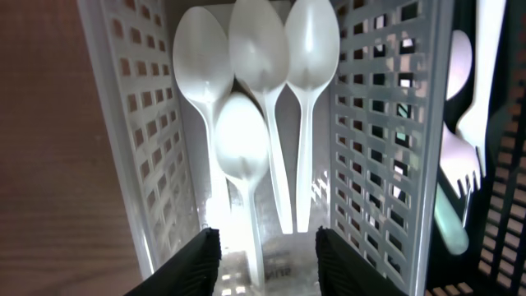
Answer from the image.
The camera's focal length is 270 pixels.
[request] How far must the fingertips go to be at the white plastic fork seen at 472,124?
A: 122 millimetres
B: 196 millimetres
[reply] B
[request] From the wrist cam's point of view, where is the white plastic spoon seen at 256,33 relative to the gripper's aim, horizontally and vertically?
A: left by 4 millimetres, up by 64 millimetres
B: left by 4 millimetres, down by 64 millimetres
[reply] A
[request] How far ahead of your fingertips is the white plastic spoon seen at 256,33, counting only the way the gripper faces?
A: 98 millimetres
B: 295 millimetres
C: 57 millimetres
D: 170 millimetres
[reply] A
